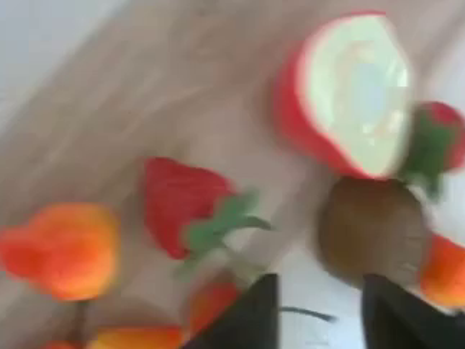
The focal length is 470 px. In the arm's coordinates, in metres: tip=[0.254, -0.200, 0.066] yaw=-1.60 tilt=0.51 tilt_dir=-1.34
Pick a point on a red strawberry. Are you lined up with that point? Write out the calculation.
Red strawberry: at (184, 191)
Going straight down, the gripper lands at: (218, 224)
Offset right in the image ≈ -0.019 m
Offset up in the image ≈ 0.018 m
Image right, in the arm's axes = (cos(yaw), sin(yaw)) = (cos(-1.60), sin(-1.60)) = (-0.029, -1.000)
Image up, in the arm's axes = (-sin(yaw), cos(yaw)) = (1.000, -0.029)
Move = offset right * image right + offset up * image up = -0.019 * (-0.029, -1.000) + 0.018 * (1.000, -0.029) = (0.019, 0.018) m
New position = tip + move = (0.254, -0.200) + (0.019, 0.018) = (0.273, -0.182) m
Distance to move = sqrt(0.019^2 + 0.018^2) = 0.026 m
Lined up (within 0.02 m)? 0.026 >= 0.02, so no
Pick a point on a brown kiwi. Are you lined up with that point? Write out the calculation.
Brown kiwi: at (373, 228)
Going straight down, the gripper lands at: (218, 224)
Offset right in the image ≈ 0.050 m
Offset up in the image ≈ -0.002 m
Image right, in the arm's axes = (cos(yaw), sin(yaw)) = (cos(-1.60), sin(-1.60)) = (-0.029, -1.000)
Image up, in the arm's axes = (-sin(yaw), cos(yaw)) = (1.000, -0.029)
Move = offset right * image right + offset up * image up = 0.050 * (-0.029, -1.000) + (-0.002) * (1.000, -0.029) = (-0.003, -0.050) m
New position = tip + move = (0.254, -0.200) + (-0.003, -0.050) = (0.251, -0.250) m
Distance to move = sqrt((-0.003)^2 + (-0.050)^2) = 0.050 m
Lined up (within 0.02 m)? 0.050 >= 0.02, so no
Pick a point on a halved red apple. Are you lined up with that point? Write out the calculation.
Halved red apple: at (341, 100)
Going straight down, the gripper lands at: (218, 224)
Offset right in the image ≈ 0.032 m
Offset up in the image ≈ 0.045 m
Image right, in the arm's axes = (cos(yaw), sin(yaw)) = (cos(-1.60), sin(-1.60)) = (-0.029, -1.000)
Image up, in the arm's axes = (-sin(yaw), cos(yaw)) = (1.000, -0.029)
Move = offset right * image right + offset up * image up = 0.032 * (-0.029, -1.000) + 0.045 * (1.000, -0.029) = (0.044, -0.033) m
New position = tip + move = (0.254, -0.200) + (0.044, -0.033) = (0.298, -0.233) m
Distance to move = sqrt(0.044^2 + (-0.033)^2) = 0.055 m
Lined up (within 0.02 m)? 0.055 >= 0.02, so no
